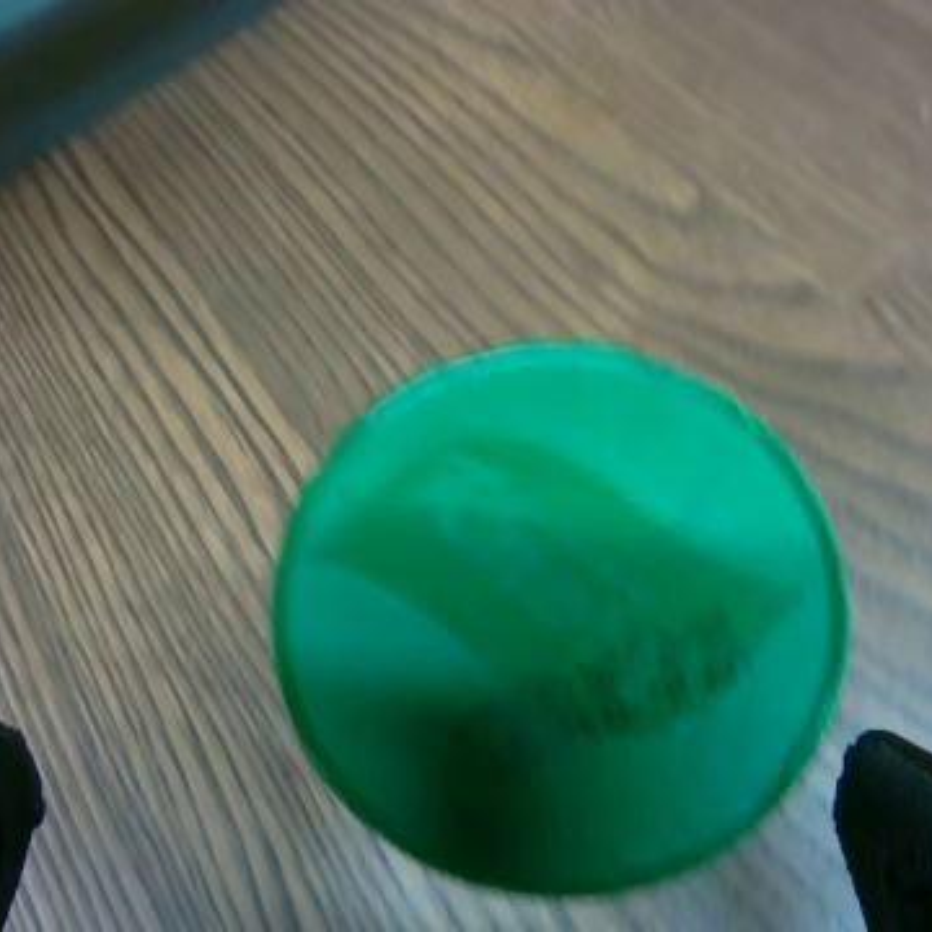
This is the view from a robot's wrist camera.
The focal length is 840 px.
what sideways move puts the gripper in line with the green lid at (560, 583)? 0.014 meters right
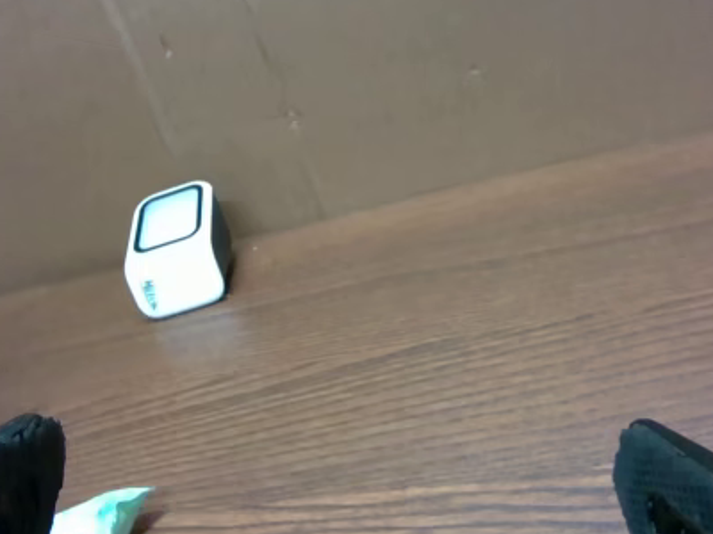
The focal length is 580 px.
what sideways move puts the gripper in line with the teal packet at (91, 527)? 0.138 meters left
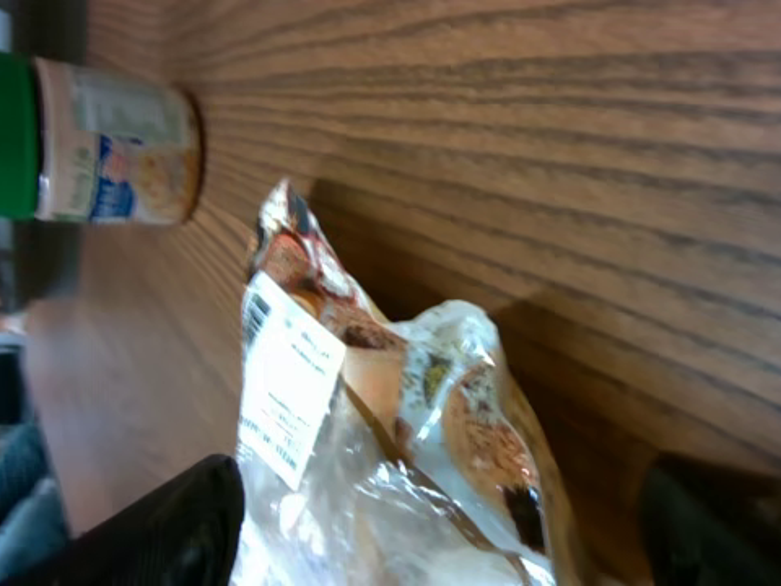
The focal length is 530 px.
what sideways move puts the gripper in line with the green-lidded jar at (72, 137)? 0.146 meters left
